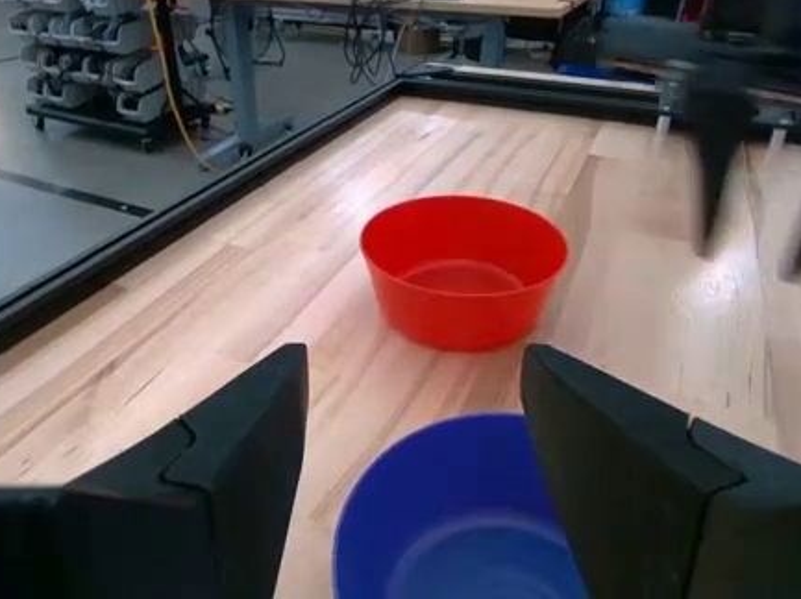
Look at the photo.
What is the depth gap between the gripper fingertips and the dark blue bowl at (452, 533), along the approach direction only? Answer in cm. Tell me briefly. Answer: About 8.9cm along the axis.
sideways and vertical correction to aim the gripper at the dark blue bowl at (452, 533)? Answer in cm. Answer in a sentence. Answer: Move the gripper 2.4cm right and 12.1cm down.
side-to-side offset of the red bowl at (467, 256) from fingertips
Answer in cm. Tell me briefly. Answer: Estimate: 5.9cm right.
Would the gripper still be short of the red bowl at (467, 256) after advancing 58cm in the direction it points? Answer: No
